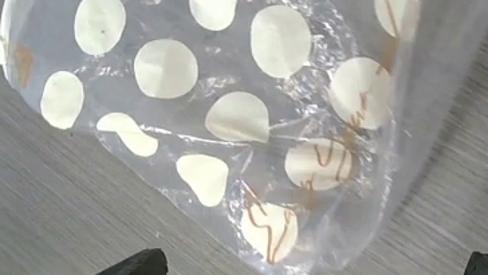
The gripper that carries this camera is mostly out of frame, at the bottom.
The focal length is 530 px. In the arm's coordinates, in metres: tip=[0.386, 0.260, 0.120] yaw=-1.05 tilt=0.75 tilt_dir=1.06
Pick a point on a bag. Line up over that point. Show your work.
Bag: at (263, 39)
Where the gripper would land: (414, 191)
Offset right in the image ≈ -0.059 m
Offset up in the image ≈ 0.065 m
Image right, in the arm's axes = (cos(yaw), sin(yaw)) = (cos(-1.05), sin(-1.05)) = (0.498, -0.867)
Image up, in the arm's axes = (-sin(yaw), cos(yaw)) = (0.867, 0.498)
Move = offset right × image right + offset up × image up = -0.059 × (0.498, -0.867) + 0.065 × (0.867, 0.498) = (0.027, 0.084) m
New position = tip + move = (0.386, 0.260) + (0.027, 0.084) = (0.413, 0.344) m
Distance to move = √(0.027² + 0.084²) = 0.088 m
Lined up before moving (within 0.02 m)? 0.088 ≥ 0.02, so no
